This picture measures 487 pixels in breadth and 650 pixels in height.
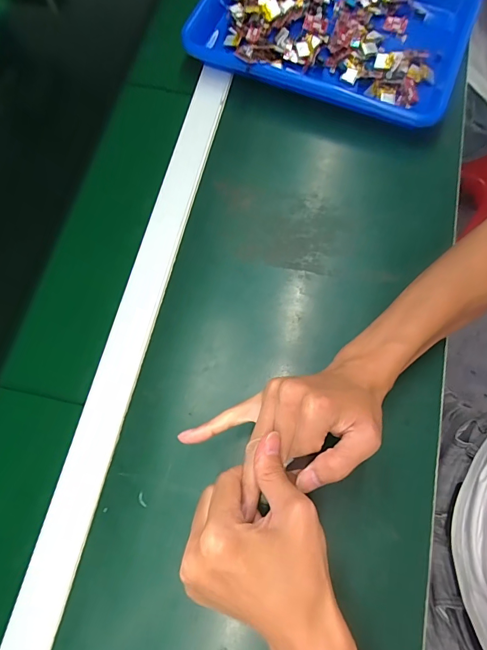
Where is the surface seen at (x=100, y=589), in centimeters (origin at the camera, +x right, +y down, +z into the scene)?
(-12.1, 22.8, 31.8)

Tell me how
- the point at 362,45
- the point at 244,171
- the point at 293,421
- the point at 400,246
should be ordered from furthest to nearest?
the point at 362,45 → the point at 244,171 → the point at 400,246 → the point at 293,421

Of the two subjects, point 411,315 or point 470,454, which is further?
point 470,454

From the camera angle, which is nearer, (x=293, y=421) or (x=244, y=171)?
(x=293, y=421)

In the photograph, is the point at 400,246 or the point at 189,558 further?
the point at 400,246

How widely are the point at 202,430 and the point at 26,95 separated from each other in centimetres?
136.2

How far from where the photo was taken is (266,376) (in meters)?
0.38

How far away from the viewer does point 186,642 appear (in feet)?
0.97

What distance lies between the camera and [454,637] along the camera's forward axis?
0.42 metres

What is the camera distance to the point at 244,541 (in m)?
0.22

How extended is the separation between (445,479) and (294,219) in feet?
1.28

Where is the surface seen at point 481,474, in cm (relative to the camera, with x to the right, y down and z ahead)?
(29.2, 18.3, 43.0)

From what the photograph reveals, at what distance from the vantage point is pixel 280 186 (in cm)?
46.3

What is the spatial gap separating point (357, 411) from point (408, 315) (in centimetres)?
11.7

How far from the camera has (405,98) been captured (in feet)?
1.60

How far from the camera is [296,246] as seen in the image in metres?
0.43

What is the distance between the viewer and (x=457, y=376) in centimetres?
106.2

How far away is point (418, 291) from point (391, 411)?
11.5cm

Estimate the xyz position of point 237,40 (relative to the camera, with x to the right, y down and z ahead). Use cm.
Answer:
(-0.3, -35.8, 53.7)

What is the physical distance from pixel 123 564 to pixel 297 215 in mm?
391

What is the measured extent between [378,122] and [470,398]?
85.1cm

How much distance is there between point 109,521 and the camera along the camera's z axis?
0.34 metres

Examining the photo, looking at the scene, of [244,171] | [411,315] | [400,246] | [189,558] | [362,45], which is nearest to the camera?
[189,558]
